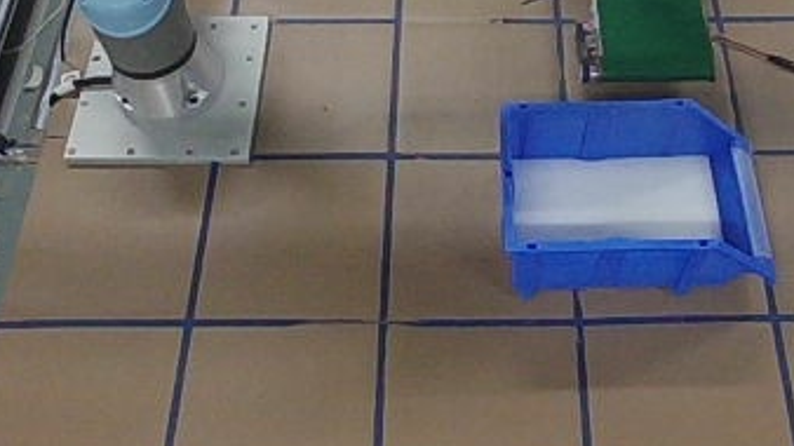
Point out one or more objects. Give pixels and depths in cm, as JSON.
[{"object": "red black wire pair", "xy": [792, 69], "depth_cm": 124.7}, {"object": "white foam pad right bin", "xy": [557, 198], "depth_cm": 111.4}]
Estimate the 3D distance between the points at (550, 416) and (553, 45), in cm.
55.0
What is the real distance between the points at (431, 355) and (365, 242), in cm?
17.5
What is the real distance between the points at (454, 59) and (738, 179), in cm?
43.7
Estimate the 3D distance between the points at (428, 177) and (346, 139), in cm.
13.1
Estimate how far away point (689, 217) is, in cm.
109.5
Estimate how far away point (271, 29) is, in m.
1.291
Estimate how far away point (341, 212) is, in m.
1.143
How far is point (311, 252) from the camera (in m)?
1.113
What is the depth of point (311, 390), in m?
1.021
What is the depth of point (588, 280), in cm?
105.9
